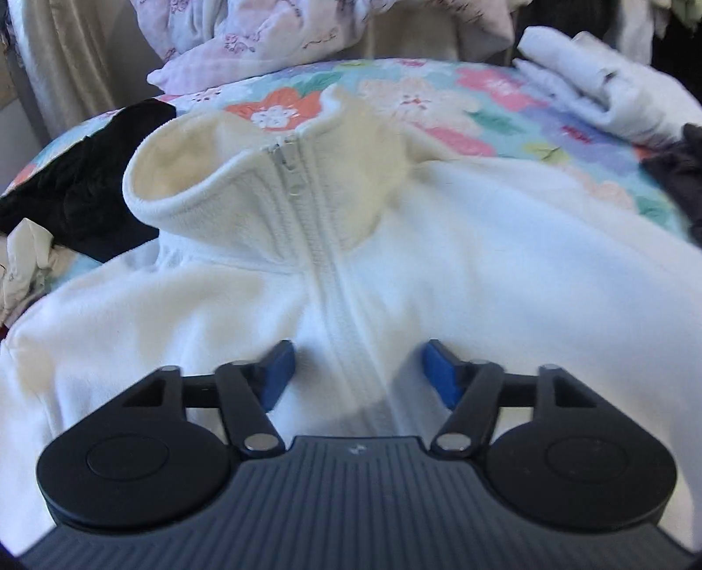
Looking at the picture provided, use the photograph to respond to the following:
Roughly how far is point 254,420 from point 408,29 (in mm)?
835

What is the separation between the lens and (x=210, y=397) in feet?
0.278

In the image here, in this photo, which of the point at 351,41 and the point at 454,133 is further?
the point at 351,41

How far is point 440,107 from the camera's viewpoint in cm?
34.6

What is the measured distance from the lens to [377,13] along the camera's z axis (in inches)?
17.70

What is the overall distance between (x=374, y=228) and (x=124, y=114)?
344 millimetres

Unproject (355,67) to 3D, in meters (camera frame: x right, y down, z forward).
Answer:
(0.000, -0.321, 0.439)

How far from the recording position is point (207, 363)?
0.138m

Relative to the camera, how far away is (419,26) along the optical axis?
596mm

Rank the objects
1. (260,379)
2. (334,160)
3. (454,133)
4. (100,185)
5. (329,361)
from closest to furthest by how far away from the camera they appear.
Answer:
(260,379) → (329,361) → (334,160) → (100,185) → (454,133)

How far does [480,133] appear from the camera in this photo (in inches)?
12.21

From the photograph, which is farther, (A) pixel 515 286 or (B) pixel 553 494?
(A) pixel 515 286

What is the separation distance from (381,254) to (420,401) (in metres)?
0.077

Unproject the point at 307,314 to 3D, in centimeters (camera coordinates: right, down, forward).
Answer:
(-2.3, 1.9, 15.3)

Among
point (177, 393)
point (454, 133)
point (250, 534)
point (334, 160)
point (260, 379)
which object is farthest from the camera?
point (454, 133)

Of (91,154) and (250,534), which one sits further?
(91,154)

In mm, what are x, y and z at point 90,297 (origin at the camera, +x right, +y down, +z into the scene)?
(-170, 15, 159)

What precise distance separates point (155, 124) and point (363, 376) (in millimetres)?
385

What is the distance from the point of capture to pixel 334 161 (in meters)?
0.164

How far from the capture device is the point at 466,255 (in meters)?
0.165

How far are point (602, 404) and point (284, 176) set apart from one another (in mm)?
160

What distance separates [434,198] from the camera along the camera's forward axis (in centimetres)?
19.1

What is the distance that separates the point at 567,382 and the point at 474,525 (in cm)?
5.8
